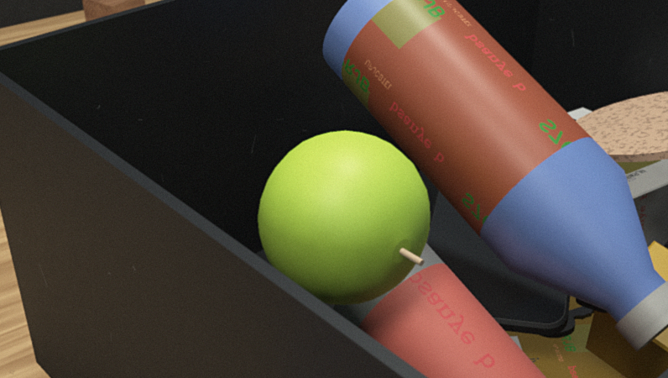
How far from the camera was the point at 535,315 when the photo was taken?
42.7 centimetres

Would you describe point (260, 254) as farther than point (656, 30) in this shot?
No

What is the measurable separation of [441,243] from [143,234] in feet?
0.655

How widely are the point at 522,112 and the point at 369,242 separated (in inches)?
3.92

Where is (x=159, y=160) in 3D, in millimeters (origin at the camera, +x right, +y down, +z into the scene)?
(-89, -15, 467)

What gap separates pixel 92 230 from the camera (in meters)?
0.342

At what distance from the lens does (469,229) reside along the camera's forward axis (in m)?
0.472

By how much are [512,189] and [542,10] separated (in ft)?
1.001

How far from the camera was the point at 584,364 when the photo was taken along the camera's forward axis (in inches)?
17.63

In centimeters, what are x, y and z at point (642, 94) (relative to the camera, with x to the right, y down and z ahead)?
(20.4, -6.3, 60.6)

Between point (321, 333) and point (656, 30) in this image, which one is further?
point (656, 30)

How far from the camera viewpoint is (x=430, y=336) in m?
0.367

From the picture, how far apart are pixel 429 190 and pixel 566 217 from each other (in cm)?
24.1

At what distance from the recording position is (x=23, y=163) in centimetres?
37.3

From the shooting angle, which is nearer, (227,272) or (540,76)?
(227,272)

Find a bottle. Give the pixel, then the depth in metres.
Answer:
[501, 152], 0.377 metres

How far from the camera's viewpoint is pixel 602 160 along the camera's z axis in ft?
1.238

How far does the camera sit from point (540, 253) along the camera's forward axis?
14.70 inches
